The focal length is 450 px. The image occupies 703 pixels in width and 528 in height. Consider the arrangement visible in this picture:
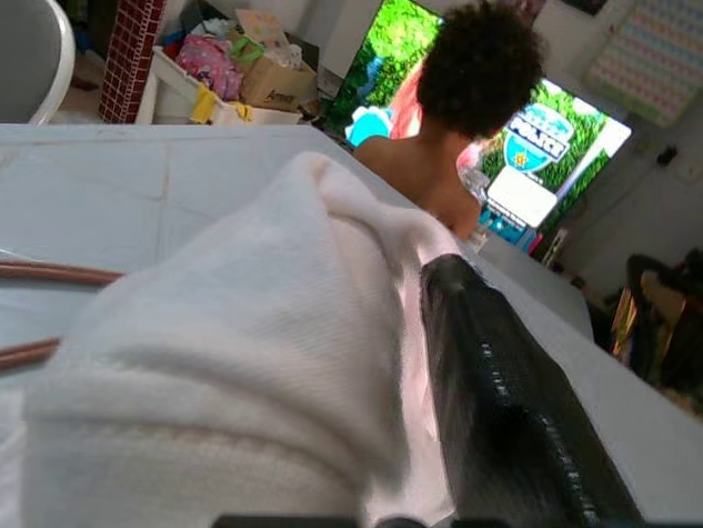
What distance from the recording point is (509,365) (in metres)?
0.07

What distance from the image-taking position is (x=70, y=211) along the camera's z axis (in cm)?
30.0

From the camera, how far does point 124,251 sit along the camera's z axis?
29.4 centimetres

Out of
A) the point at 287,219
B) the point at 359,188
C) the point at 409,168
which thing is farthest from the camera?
the point at 409,168

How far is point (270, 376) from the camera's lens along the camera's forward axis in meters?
0.06

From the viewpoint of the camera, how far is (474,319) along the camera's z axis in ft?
0.24

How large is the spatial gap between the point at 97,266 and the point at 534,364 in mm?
274

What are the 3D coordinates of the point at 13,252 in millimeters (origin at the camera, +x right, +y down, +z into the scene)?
(-184, -6, 246)

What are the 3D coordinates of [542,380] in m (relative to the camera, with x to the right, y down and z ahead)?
(0.027, 0.016, 0.063)

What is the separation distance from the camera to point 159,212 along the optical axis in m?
0.35

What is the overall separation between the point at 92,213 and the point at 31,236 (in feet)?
0.17

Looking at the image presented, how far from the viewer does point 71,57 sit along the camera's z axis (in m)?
0.65

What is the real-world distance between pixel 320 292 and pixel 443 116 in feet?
2.75

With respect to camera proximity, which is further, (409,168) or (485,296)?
(409,168)

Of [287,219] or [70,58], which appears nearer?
[287,219]

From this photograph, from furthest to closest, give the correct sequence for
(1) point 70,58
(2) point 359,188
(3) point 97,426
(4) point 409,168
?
(4) point 409,168 > (1) point 70,58 > (2) point 359,188 > (3) point 97,426

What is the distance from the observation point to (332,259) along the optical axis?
0.271 feet

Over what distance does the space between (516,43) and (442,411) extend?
0.89 meters

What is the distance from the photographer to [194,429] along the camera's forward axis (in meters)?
0.06

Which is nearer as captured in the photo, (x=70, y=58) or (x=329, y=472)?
(x=329, y=472)

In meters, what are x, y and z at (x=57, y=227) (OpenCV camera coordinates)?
(-0.185, -0.023, 0.281)

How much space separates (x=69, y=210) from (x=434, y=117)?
2.286 feet
